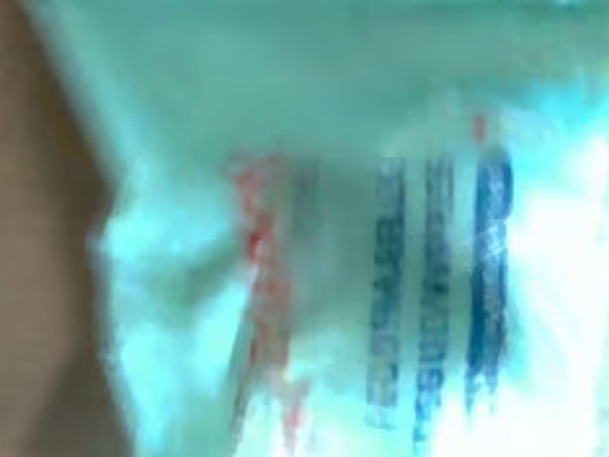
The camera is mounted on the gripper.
- Which has the lower depth value, the point at (24, 409) or the point at (65, 107)? Tell me briefly.
- the point at (65, 107)
- Please report the distance between the lens and the point at (285, 37). Round it. Answer in a sentence.
- The camera is 4 inches from the point at (285, 37).
- Guess how far the point at (359, 411) is from the lens. Round it. Tell me briefly.
- Approximately 4 inches.
- The point at (329, 352) is how far from the camera? Round it. Answer in a sentence.
- It's about 4 inches away.
